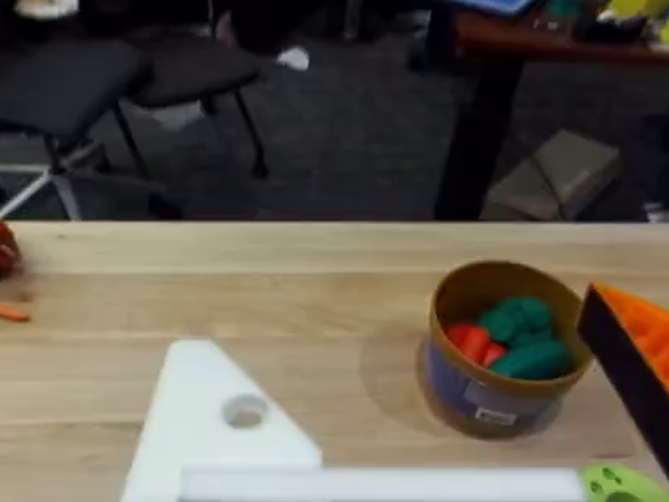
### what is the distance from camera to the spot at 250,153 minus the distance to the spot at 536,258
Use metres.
About 1.73 metres

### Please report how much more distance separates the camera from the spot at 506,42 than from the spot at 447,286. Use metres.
About 0.91 metres

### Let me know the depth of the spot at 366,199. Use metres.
About 2.24 metres

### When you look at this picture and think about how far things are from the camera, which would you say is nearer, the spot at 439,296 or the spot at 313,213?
The spot at 439,296

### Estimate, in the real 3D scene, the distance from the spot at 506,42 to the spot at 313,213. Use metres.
About 0.95 metres

